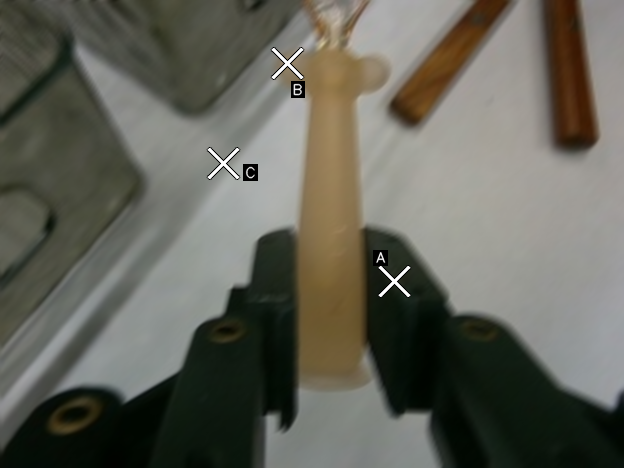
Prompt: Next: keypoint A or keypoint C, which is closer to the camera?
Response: Keypoint A.

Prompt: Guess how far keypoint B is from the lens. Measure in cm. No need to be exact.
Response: 9cm.

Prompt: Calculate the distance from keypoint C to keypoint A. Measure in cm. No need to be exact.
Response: 12cm.

